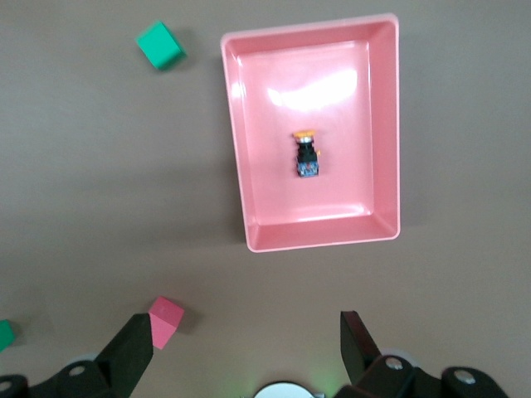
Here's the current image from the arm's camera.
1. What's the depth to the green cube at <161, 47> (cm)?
48.6
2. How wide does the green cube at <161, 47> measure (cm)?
5.2
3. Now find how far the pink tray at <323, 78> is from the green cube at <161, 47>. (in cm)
26.2
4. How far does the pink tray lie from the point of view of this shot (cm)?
53.4
